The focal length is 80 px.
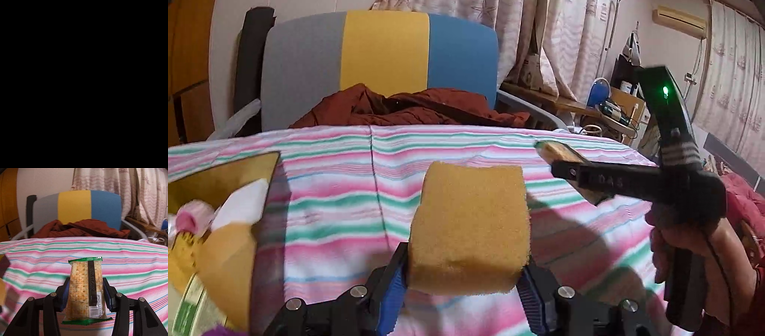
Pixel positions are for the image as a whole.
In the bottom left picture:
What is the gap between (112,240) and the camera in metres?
0.369

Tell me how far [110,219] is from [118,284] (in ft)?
2.771

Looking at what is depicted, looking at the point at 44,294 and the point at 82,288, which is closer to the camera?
the point at 82,288

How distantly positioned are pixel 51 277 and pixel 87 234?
36.2cm

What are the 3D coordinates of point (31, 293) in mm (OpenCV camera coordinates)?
(-131, 100, 147)

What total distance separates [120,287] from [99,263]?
100mm

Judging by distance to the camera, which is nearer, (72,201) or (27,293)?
(27,293)

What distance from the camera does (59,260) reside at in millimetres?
246

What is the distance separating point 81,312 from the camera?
7.3 centimetres

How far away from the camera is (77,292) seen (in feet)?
0.307

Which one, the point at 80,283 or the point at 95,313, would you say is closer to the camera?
the point at 95,313

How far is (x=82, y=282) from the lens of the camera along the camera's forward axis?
4.13 inches

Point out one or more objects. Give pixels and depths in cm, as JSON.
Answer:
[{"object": "striped cloth", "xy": [138, 271], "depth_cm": 20.7}, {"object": "wrapped cracker packet", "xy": [86, 288], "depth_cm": 9.8}]

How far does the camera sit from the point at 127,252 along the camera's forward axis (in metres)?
0.290

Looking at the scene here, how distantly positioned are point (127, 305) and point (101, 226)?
499 millimetres

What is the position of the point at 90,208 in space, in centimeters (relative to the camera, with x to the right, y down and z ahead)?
(6.7, -49.1, 79.7)

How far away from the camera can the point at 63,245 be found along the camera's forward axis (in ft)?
1.072

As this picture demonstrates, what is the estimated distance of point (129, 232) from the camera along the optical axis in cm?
54.5
